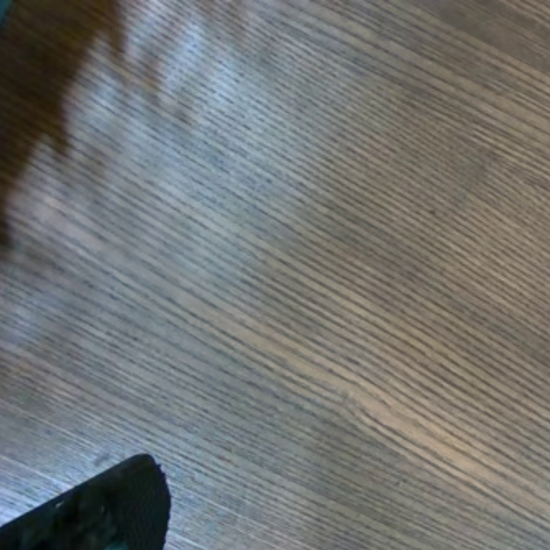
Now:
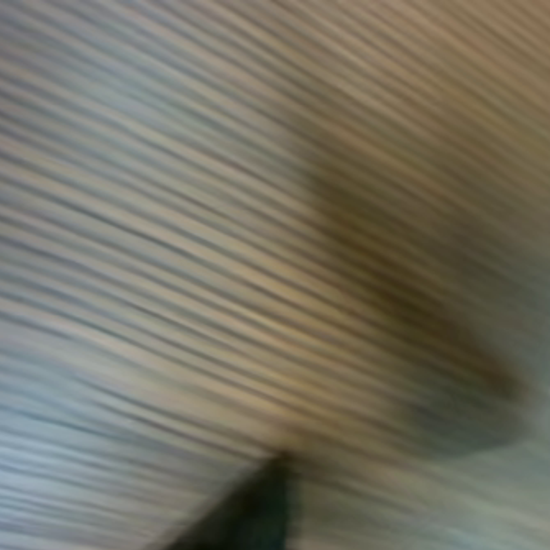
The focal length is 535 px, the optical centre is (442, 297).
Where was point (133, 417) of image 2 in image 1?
[383, 437]
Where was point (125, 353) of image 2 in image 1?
[386, 402]
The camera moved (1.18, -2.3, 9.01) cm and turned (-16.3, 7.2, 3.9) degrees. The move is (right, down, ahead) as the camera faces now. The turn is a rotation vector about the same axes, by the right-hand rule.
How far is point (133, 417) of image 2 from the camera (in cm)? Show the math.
Match in image 1: (383, 437)
Lens distortion: small
Without the rotation = (383, 437) rotated by (16.3, -7.2, -3.9) degrees = (321, 289)
Disparity in x = 321 - 133 = 188 px
Pixels from centre = 321 - 442 = -121 px
Depth = (focal length · move right - pixels from centre · move ahead) / disparity = (535 · 1.18 - (-121) · 9.01) / 188 = (631.3 - (-1090.21)) / 188 = 1721.51 / 188 = 9.2 cm
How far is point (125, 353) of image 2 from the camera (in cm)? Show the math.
Match in image 1: (386, 402)
Lens distortion: small
Without the rotation = (386, 402) rotated by (16.3, -7.2, -3.9) degrees = (320, 255)
Disparity in x = 320 - 125 = 195 px
Pixels from centre = 320 - 442 = -122 px
Depth = (focal length · move right - pixels from centre · move ahead) / disparity = (535 · 1.18 - (-122) · 9.01) / 195 = (631.3 - (-1099.22)) / 195 = 1730.52 / 195 = 8.9 cm
